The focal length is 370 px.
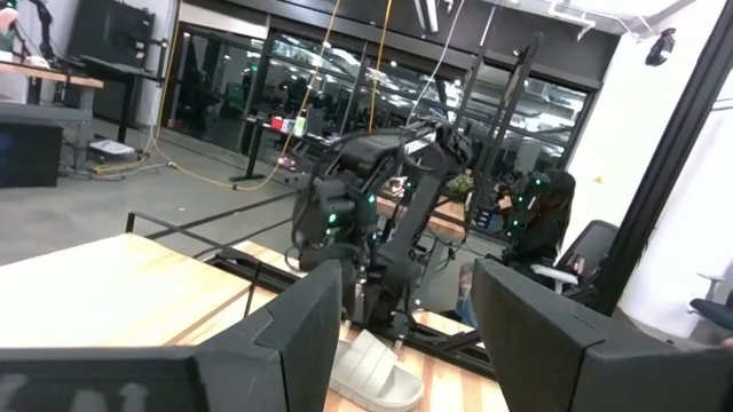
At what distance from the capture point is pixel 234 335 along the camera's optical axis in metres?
0.062

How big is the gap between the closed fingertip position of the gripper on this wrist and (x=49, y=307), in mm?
396

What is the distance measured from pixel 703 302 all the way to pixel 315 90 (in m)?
4.761

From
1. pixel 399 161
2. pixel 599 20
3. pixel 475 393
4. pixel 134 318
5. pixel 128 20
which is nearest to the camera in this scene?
pixel 134 318

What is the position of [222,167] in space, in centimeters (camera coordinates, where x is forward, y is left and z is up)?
(488.9, 195.0, 55.4)

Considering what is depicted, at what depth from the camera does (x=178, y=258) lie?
1.643ft

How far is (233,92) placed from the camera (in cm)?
505.6

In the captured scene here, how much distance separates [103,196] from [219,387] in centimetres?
367.2

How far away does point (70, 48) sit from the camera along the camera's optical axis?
3.369m

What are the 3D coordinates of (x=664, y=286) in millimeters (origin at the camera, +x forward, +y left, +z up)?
(3701, -2970, -778)

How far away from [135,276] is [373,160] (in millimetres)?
325

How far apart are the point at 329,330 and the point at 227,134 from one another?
18.263 ft

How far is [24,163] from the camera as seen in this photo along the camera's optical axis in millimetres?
2686

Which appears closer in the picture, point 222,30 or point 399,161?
point 399,161

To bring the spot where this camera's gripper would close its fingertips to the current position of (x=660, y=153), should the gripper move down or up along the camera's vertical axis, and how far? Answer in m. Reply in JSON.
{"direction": "up", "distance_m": 0.111}

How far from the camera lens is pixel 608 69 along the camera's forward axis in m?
4.729

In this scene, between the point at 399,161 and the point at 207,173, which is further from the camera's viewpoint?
the point at 207,173

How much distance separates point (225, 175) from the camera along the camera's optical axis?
4.580 metres

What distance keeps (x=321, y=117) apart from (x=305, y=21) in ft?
4.066

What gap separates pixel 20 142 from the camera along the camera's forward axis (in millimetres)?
2632

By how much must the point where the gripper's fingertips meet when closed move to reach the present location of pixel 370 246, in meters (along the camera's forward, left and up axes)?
(0.456, 0.010, -0.037)

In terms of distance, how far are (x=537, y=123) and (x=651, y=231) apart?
4792 mm

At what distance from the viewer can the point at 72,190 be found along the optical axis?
291.9cm

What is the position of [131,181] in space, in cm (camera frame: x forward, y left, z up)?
(348.3, 226.4, 26.7)

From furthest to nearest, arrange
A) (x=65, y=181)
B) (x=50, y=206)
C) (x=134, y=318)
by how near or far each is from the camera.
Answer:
(x=65, y=181) > (x=50, y=206) > (x=134, y=318)

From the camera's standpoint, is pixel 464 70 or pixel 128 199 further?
pixel 464 70

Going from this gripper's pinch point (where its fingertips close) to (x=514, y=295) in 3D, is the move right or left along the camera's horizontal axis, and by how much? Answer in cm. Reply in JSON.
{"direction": "right", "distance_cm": 2.1}
